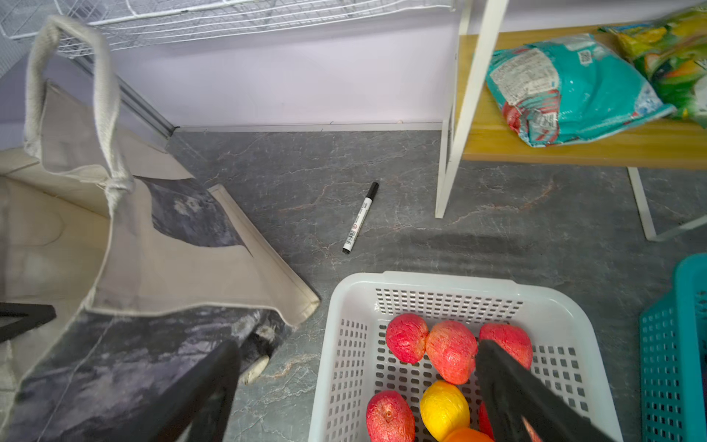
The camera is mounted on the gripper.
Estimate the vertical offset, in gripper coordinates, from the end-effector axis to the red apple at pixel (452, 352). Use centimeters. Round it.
Down by 17 centimeters

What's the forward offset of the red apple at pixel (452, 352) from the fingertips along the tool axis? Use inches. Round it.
5 inches

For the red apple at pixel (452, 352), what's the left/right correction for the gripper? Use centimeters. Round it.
Right by 11 centimeters

